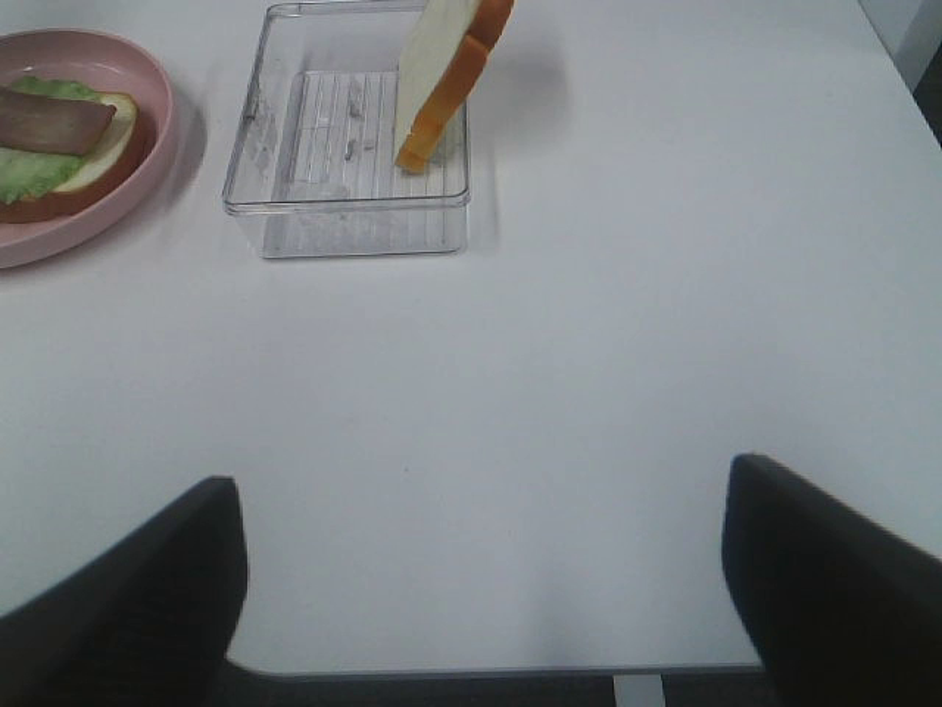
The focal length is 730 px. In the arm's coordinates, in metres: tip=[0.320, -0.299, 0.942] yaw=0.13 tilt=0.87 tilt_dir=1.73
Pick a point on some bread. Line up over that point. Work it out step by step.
Bread: at (112, 161)
Where the gripper would land: (475, 651)
Gap right in the picture ≈ -0.215 m
Gap up in the picture ≈ 0.274 m
Picture right, in the arm's axes = (cos(yaw), sin(yaw)) = (cos(0.13), sin(0.13)) = (0.992, 0.130)
Picture up, in the arm's axes = (-sin(yaw), cos(yaw)) = (-0.130, 0.992)
Move = gap right × picture right + gap up × picture up = -0.215 × (0.992, 0.130) + 0.274 × (-0.130, 0.992) = (-0.249, 0.244) m
Target = tip + move = (0.320, -0.299) + (-0.249, 0.244) = (0.071, -0.055) m
Distance to move = √((-0.249)² + 0.244²) = 0.349 m
Lined up before moving (within 0.02 m)? 0.349 ≥ 0.02, so no
